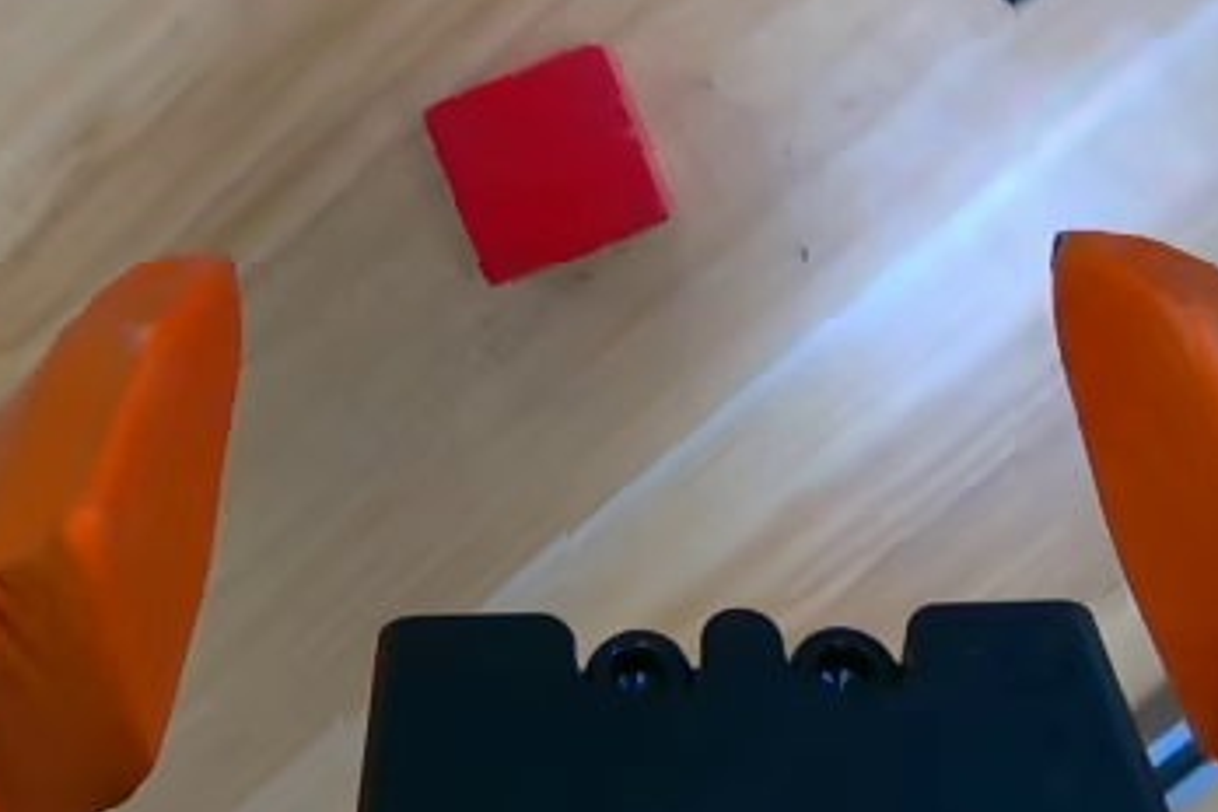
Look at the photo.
<question>Need depth of the red cube from the camera. Report lengths in cm. A rough figure will do.</question>
<answer>~28cm</answer>
<question>I need the width of the red cube. Report lengths in cm. A rough figure will do.</question>
<answer>~4cm</answer>
